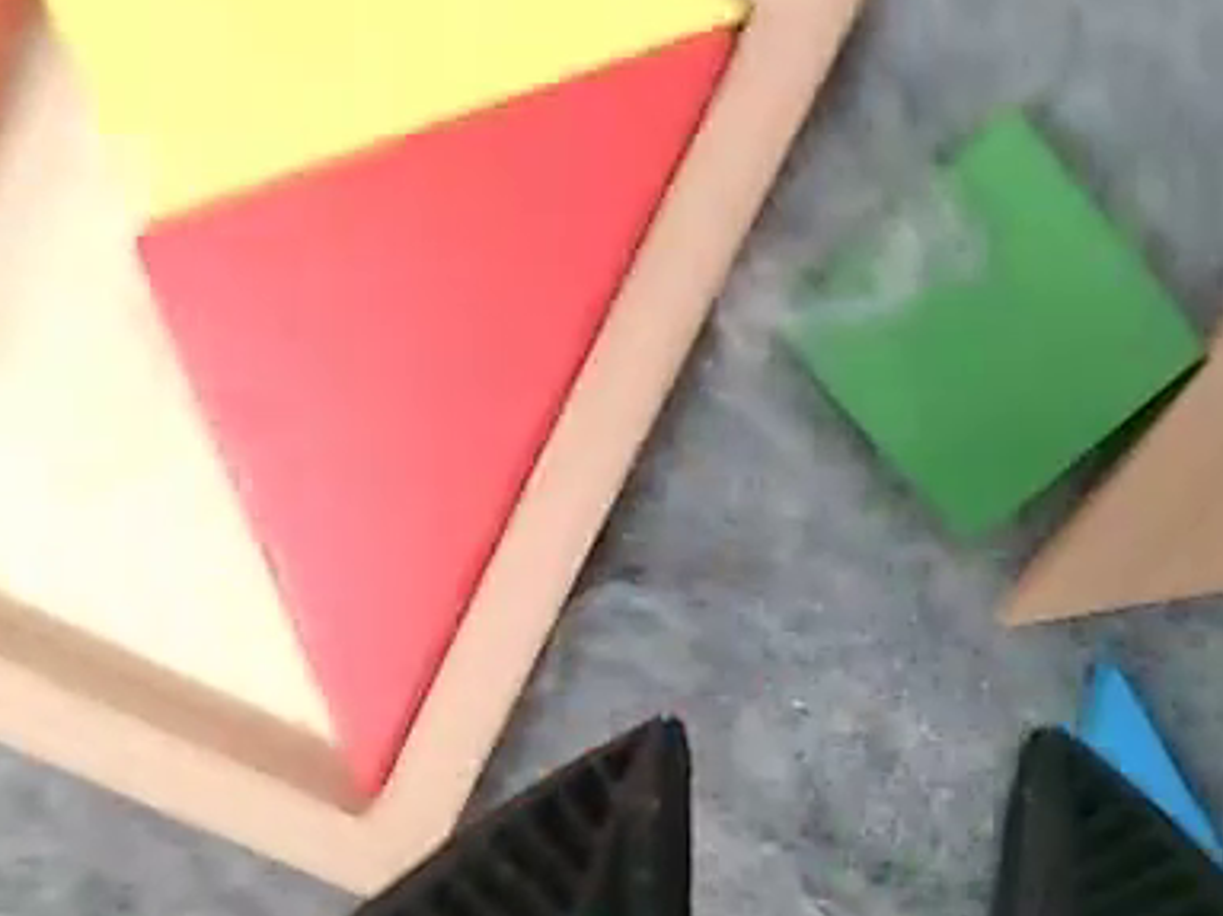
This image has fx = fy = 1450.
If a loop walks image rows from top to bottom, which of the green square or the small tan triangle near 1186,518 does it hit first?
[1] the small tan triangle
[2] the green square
2

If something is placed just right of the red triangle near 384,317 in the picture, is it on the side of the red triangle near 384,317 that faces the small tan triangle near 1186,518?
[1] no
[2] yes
2

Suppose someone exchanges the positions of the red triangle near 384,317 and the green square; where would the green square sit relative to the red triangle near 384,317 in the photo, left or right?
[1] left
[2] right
1

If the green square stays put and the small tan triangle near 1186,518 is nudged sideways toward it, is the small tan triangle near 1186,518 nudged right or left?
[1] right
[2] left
2

